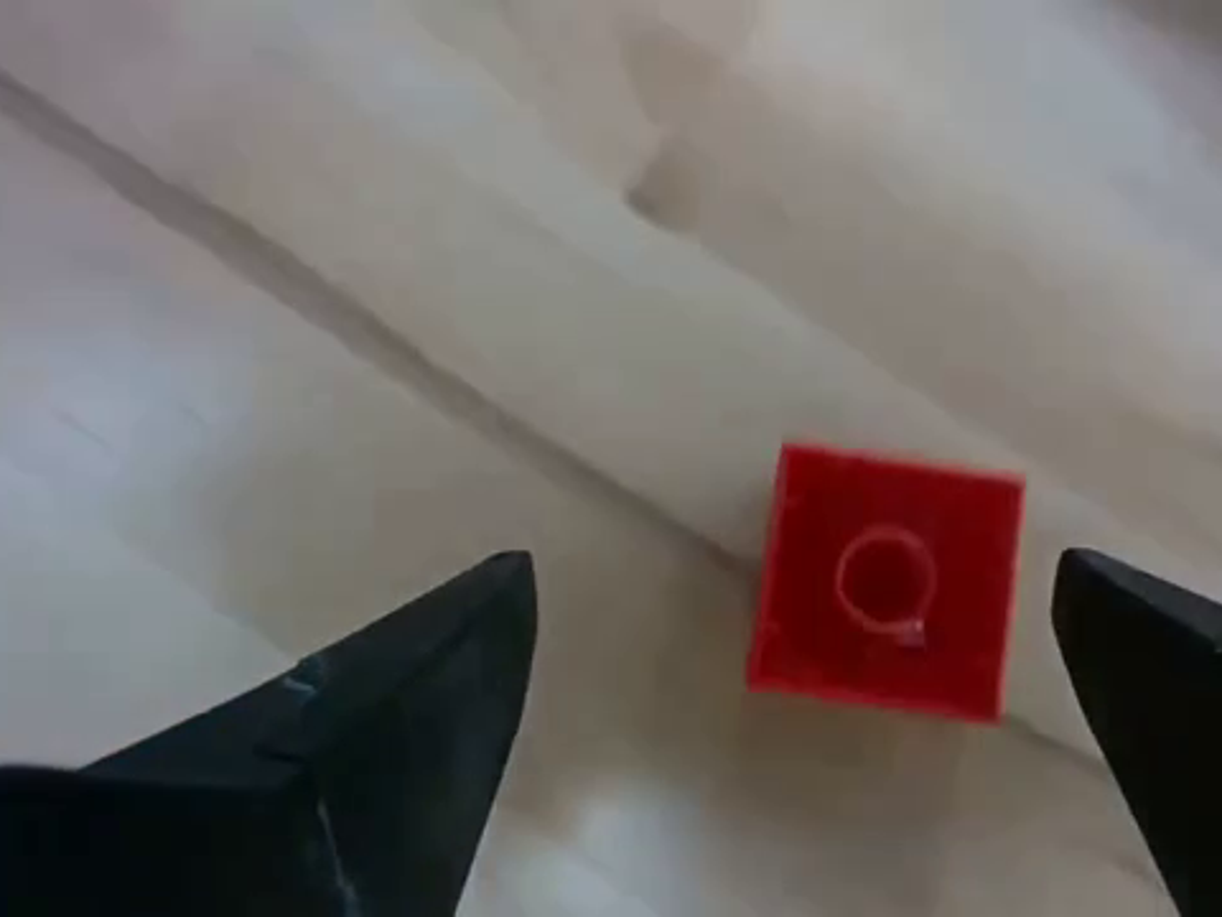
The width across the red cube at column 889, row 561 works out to 33 mm.
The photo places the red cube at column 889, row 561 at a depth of 112 mm.
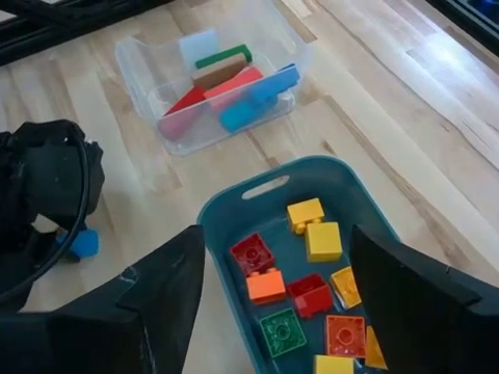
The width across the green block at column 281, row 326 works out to 33 mm.
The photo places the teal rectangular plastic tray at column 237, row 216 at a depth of 324 mm.
